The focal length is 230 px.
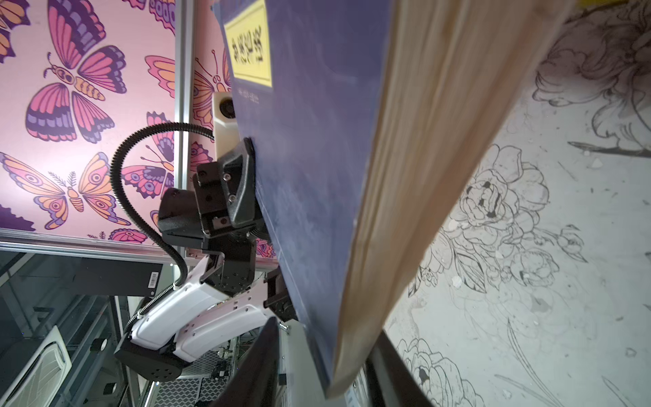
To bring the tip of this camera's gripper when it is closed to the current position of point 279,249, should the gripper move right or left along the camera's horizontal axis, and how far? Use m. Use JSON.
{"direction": "left", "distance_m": 0.020}

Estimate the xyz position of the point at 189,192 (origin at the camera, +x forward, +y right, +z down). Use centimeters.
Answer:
(29.3, -16.6, -0.7)

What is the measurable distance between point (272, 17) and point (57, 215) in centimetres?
87.4

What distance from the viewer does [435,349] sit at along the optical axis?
0.847 feet

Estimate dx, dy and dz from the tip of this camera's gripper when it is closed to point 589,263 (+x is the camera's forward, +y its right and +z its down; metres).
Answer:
(0.063, 0.186, -0.008)

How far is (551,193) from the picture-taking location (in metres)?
0.182

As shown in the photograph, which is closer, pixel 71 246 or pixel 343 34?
pixel 343 34

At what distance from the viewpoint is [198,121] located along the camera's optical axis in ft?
1.795

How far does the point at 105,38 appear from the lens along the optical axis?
0.450 metres

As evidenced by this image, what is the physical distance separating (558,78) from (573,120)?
3.9 centimetres

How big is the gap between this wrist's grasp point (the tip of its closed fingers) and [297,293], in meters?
0.015

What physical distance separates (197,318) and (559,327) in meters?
0.477

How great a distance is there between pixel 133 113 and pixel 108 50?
11.6cm

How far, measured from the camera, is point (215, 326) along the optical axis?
1.302 feet

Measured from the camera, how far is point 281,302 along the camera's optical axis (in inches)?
15.09

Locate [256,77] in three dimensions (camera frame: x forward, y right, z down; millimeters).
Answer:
(106, -29, -52)

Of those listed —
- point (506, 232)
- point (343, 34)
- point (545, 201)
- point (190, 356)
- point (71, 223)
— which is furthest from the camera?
point (71, 223)

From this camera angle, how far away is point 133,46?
0.462 metres

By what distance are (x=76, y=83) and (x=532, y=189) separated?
0.775 metres

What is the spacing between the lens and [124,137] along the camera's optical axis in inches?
21.38

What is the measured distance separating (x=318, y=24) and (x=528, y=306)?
0.246 meters

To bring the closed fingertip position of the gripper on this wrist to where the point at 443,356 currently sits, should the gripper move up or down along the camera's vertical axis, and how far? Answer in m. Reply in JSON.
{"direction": "down", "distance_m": 0.110}

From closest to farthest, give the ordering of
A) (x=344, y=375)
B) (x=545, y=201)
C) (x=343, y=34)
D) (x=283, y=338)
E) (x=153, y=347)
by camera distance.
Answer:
(x=343, y=34) → (x=344, y=375) → (x=545, y=201) → (x=153, y=347) → (x=283, y=338)

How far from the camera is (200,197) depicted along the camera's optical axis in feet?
0.754

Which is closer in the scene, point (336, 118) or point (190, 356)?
point (336, 118)

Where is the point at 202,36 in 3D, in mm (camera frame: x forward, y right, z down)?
(468, -238, -310)

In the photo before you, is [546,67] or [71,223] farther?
[71,223]
